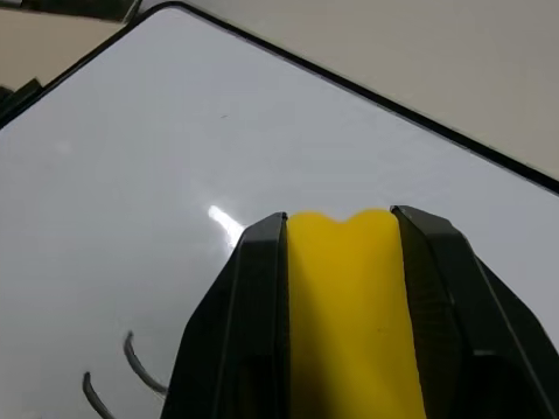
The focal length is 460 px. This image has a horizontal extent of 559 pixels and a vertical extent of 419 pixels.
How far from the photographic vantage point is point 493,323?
6.4 cm

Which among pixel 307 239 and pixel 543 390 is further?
pixel 307 239

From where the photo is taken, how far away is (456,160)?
0.394 feet

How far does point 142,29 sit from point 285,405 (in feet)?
0.50

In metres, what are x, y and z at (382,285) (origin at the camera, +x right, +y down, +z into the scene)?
(0.021, 0.015, 0.093)

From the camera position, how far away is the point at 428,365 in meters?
0.08

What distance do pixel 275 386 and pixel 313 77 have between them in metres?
0.10

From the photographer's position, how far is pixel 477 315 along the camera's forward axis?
0.07m

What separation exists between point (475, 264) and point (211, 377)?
0.145 ft

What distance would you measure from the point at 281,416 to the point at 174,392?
1.5 cm

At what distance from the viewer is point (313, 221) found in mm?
102

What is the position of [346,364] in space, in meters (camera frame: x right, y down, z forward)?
(0.012, 0.028, 0.085)

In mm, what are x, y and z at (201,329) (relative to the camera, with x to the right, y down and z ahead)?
(-11, 17, 67)

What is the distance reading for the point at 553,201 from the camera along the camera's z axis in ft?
0.36

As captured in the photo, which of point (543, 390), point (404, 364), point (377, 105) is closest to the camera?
point (543, 390)

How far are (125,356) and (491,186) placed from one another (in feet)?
0.33

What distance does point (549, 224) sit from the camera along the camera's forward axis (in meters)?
0.11

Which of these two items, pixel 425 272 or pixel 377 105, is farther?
pixel 377 105

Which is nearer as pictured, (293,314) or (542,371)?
(542,371)

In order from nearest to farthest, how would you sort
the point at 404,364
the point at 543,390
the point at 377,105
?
the point at 543,390 < the point at 404,364 < the point at 377,105

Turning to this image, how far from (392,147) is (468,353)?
0.07 meters

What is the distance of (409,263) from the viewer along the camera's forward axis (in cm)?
9.1

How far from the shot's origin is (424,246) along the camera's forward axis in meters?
0.08
